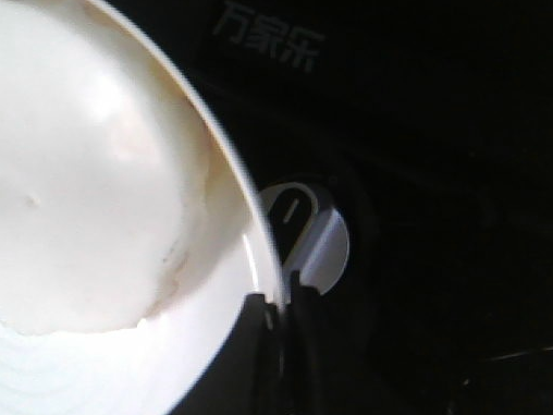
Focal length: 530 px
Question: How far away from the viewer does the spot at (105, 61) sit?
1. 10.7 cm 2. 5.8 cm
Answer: 1. 10.7 cm

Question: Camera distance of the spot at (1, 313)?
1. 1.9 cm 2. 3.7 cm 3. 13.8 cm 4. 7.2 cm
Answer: 3. 13.8 cm

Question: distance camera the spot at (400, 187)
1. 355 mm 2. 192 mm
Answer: 2. 192 mm

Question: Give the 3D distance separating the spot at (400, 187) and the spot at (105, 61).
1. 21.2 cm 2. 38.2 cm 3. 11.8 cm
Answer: 3. 11.8 cm

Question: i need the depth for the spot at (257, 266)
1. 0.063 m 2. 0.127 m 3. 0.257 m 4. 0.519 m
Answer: 2. 0.127 m

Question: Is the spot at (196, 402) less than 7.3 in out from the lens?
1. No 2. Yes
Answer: 2. Yes

